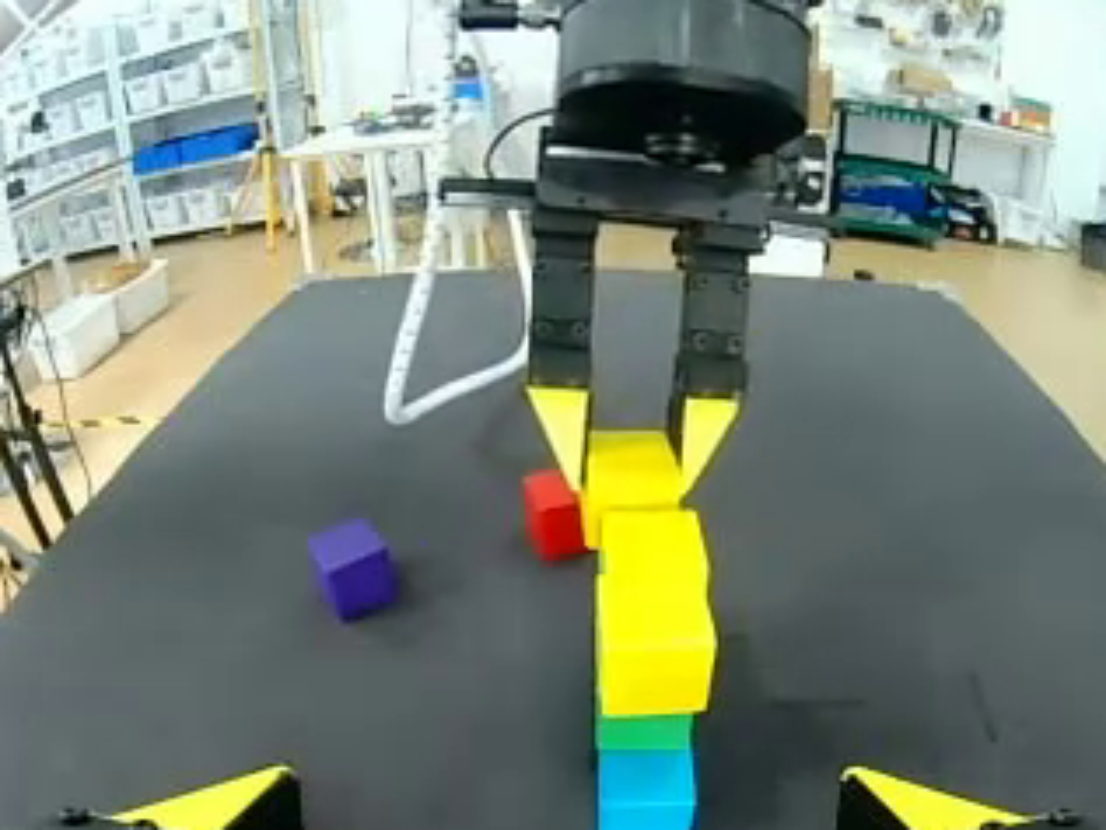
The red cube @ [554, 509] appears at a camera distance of 34.4 centimetres.
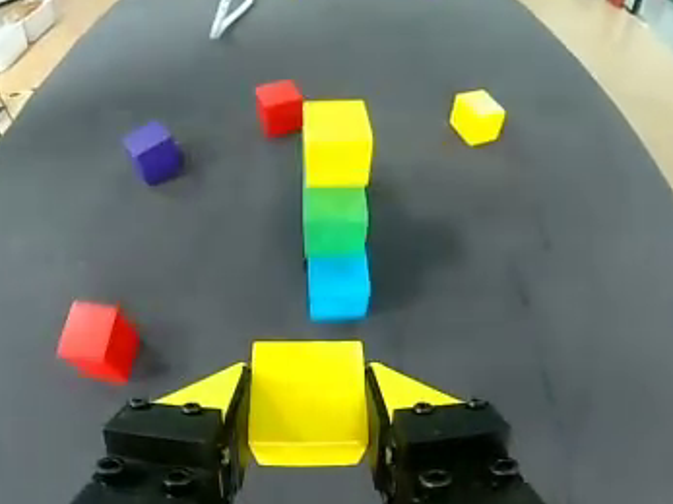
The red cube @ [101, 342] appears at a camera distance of 17.4 centimetres.
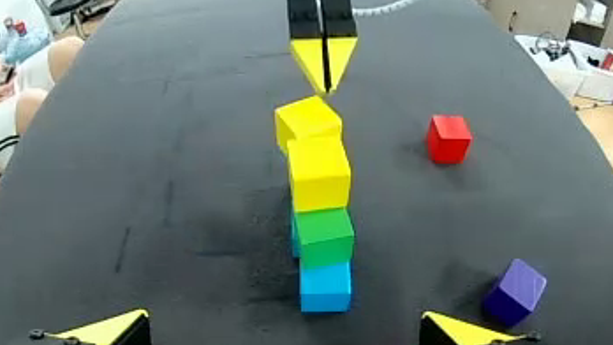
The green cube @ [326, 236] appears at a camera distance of 20.0 centimetres.
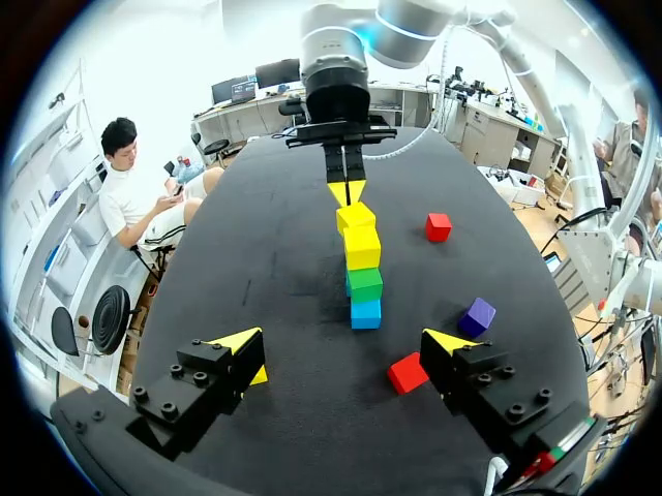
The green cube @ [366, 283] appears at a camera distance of 20.1 centimetres.
